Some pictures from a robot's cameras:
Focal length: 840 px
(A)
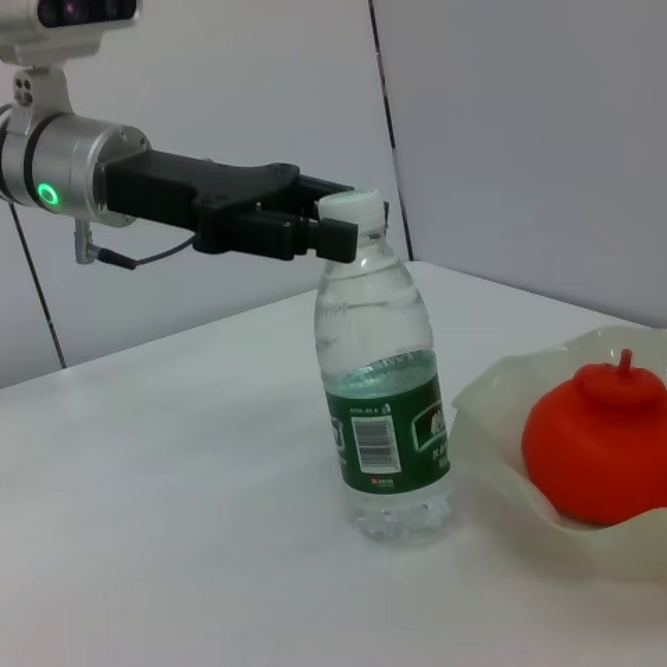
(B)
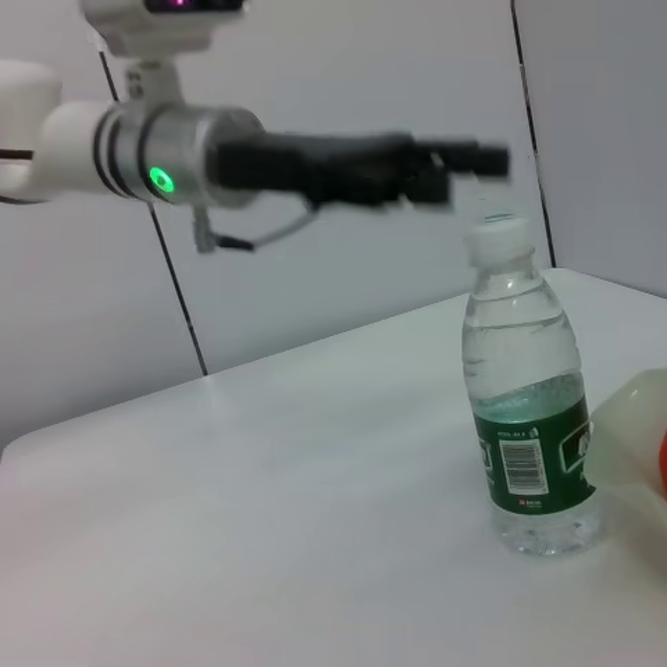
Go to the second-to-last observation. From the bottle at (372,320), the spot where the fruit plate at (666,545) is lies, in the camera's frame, 11 centimeters right, 9 centimeters down and 8 centimeters back.
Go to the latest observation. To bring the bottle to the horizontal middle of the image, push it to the left.
